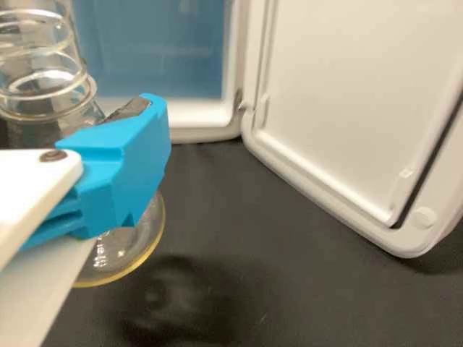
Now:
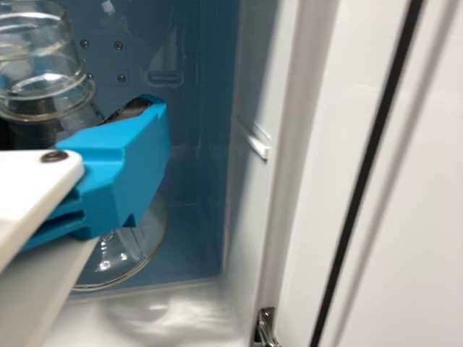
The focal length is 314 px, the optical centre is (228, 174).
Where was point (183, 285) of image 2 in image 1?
[199, 100]
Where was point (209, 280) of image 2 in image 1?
[214, 98]
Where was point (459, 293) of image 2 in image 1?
[299, 31]
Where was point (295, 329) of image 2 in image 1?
[250, 91]
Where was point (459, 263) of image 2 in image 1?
[298, 17]
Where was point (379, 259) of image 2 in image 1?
[278, 31]
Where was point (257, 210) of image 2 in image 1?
[235, 29]
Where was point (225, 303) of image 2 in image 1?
[222, 106]
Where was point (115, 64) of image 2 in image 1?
out of view
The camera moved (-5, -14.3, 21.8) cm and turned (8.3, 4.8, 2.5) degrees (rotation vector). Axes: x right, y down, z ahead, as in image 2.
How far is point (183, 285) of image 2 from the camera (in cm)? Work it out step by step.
In image 1: (199, 100)
Lens distortion: small
With the camera's turn undone = (199, 100) rotated by (-8.3, -4.8, -2.5) degrees = (171, 148)
Parallax in y = 148 − 285 = -137 px
Pixels from centre = 148 − 174 = -26 px
Depth = (focal length × move down − pixels from centre × move ahead) / parallax = (314 × (-14.3) − (-26) × 21.8) / (-137) = (-4490.2 − (-566.8)) / (-137) = -3923.4 / (-137) = 28.6 cm
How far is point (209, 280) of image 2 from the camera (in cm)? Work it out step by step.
In image 1: (214, 98)
Lens distortion: small
With the camera's turn undone = (214, 98) rotated by (-8.3, -4.8, -2.5) degrees = (186, 146)
Parallax in y = 146 − 280 = -134 px
Pixels from centre = 146 − 174 = -28 px
Depth = (focal length × move down − pixels from centre × move ahead) / parallax = (314 × (-14.3) − (-28) × 21.8) / (-134) = (-4490.2 − (-610.4)) / (-134) = -3879.8 / (-134) = 29.0 cm
